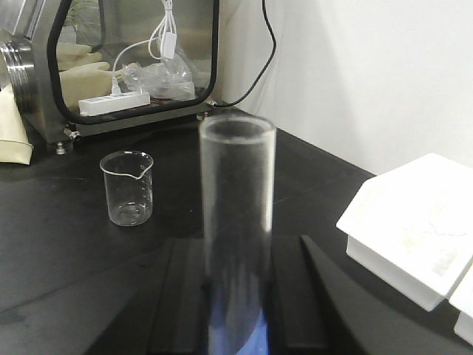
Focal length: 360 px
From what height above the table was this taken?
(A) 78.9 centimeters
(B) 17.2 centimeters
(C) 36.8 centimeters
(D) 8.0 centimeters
C
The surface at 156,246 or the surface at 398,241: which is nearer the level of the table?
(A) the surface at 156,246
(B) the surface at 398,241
A
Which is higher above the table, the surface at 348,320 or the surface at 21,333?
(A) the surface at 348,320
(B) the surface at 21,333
A
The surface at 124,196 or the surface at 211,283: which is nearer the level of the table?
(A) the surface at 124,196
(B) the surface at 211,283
A
